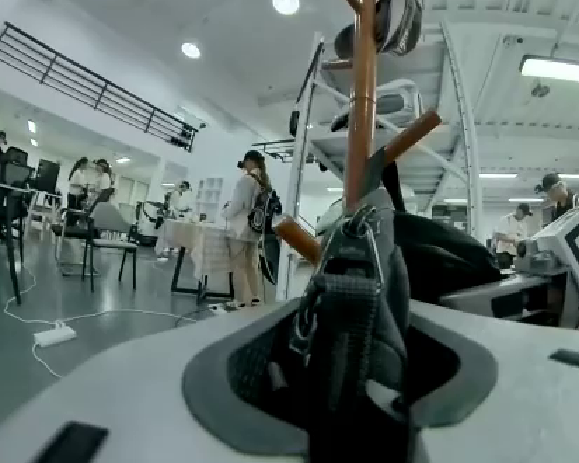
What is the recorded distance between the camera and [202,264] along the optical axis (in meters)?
1.739

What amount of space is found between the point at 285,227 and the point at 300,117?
0.689 m

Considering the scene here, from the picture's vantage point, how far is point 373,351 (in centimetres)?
7.4

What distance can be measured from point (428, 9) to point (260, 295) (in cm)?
297.3

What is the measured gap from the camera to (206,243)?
5.811 feet

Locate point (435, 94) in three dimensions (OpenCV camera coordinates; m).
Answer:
(0.729, -0.692, 0.769)

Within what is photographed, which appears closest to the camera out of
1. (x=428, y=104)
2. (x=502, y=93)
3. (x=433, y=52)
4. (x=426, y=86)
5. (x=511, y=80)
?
(x=433, y=52)

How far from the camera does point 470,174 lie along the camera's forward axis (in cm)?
42.7

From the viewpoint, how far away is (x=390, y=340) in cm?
7.3

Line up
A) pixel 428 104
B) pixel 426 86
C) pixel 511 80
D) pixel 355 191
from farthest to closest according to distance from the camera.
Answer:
pixel 511 80
pixel 428 104
pixel 426 86
pixel 355 191

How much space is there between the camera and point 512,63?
0.922 metres

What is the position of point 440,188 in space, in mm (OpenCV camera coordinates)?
(929, -243, 1073)

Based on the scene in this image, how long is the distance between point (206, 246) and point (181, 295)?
2.552 feet

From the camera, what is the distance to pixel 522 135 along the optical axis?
174.9 cm

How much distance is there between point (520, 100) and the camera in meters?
1.275

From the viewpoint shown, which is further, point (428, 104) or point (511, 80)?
point (511, 80)

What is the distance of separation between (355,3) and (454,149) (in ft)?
2.095

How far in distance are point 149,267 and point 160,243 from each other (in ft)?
3.419

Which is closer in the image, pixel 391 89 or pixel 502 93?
pixel 391 89

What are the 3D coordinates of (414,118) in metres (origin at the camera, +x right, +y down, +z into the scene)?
(0.397, -0.362, 0.541)

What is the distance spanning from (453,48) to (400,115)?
369 millimetres

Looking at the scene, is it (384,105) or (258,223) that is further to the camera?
(258,223)

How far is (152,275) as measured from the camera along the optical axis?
100.12 inches
